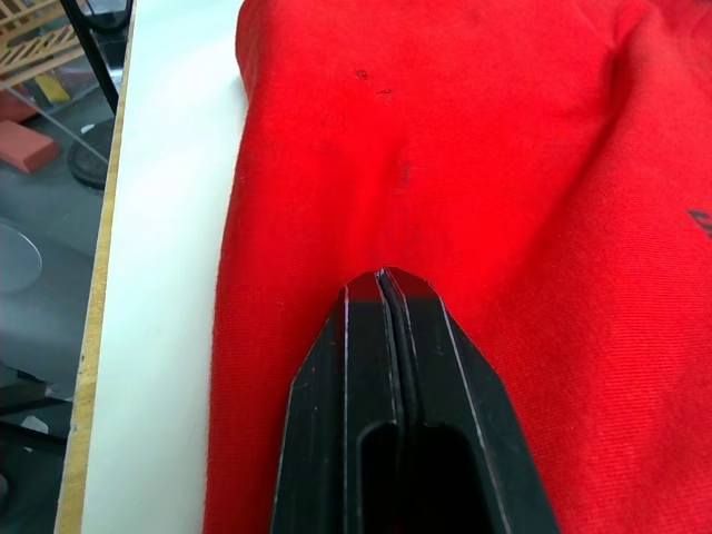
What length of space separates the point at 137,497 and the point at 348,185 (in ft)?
0.26

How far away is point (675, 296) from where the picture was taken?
0.09 m

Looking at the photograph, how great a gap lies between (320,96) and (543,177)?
65 mm

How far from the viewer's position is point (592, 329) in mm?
85

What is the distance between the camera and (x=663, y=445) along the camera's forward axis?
7.5 cm

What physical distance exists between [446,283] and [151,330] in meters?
0.07

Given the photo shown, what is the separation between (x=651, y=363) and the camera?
0.08 metres

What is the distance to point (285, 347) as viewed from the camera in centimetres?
8.5

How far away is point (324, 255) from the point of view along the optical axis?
9.7cm

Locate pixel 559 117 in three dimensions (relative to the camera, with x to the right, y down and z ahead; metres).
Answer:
(0.062, -0.044, 0.133)

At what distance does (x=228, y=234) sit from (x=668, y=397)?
9.8cm

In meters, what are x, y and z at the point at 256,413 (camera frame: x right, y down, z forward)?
(-0.018, 0.027, 0.079)

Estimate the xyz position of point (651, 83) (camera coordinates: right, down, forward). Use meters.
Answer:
(0.093, -0.056, 0.136)

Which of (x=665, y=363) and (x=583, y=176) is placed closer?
(x=665, y=363)

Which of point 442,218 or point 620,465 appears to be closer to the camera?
point 620,465

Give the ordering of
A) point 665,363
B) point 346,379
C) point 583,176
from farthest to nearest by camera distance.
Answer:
point 583,176, point 665,363, point 346,379

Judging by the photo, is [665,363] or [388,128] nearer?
[665,363]

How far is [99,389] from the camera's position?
0.310 feet

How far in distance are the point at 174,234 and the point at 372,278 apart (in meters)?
0.07

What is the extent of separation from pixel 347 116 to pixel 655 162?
3.24 inches

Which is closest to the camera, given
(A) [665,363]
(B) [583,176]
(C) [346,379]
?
(C) [346,379]

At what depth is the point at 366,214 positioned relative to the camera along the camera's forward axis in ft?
0.35

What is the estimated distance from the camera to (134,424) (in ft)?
0.29
